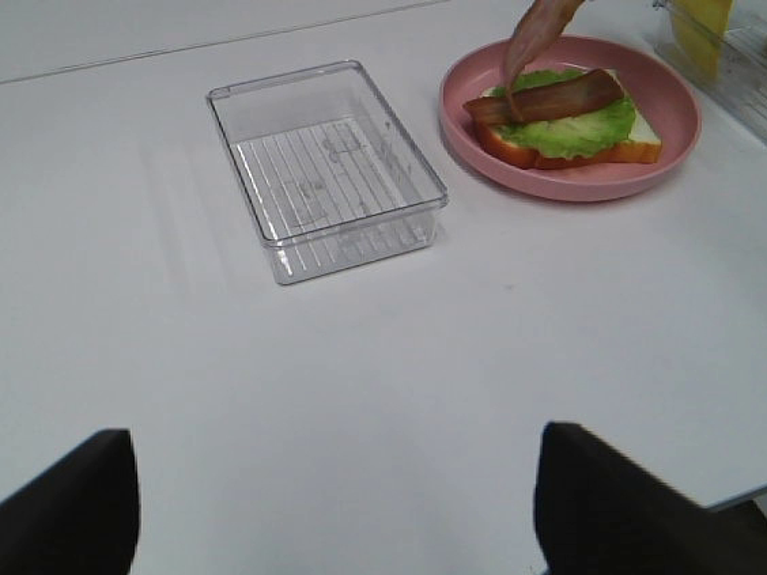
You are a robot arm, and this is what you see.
From the hand's current position, the plate at [569, 184] is to the right.
The scene depth at the plate at [569, 184] is 50 cm.
